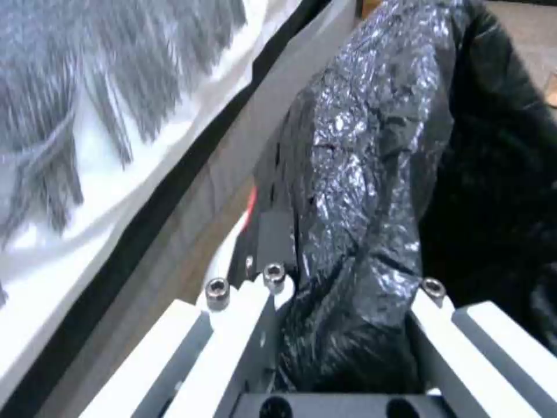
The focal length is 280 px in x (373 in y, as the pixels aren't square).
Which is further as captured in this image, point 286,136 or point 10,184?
point 10,184

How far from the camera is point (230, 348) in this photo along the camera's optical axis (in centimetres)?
7.4

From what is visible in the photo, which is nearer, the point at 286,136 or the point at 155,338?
the point at 155,338

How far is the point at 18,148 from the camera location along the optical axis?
189mm

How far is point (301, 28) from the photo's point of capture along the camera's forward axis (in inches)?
32.69

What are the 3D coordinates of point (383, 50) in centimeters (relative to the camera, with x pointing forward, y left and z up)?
(12.1, -4.6, 5.1)

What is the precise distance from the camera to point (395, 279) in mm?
84

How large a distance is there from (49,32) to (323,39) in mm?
810

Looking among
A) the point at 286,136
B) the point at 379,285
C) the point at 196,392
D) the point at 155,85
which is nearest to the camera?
the point at 196,392

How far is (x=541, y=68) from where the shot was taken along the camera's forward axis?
1.006 meters

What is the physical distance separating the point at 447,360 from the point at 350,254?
3.4cm

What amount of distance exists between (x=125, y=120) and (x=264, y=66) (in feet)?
1.502

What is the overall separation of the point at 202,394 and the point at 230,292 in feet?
0.111

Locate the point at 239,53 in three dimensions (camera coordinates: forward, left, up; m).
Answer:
(0.424, 0.058, 0.176)

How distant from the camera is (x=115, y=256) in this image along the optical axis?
35.6 cm

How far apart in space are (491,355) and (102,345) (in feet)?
1.815

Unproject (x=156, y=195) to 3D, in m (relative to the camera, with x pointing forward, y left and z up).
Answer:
(0.404, 0.175, 0.014)

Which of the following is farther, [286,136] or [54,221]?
[54,221]

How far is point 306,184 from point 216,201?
588 millimetres

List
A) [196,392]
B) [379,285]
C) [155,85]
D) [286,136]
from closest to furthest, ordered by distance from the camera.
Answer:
[196,392] → [379,285] → [286,136] → [155,85]

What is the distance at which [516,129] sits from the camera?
0.487 feet

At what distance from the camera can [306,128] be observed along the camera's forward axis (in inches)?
4.76

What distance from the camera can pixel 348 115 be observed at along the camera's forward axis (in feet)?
0.373
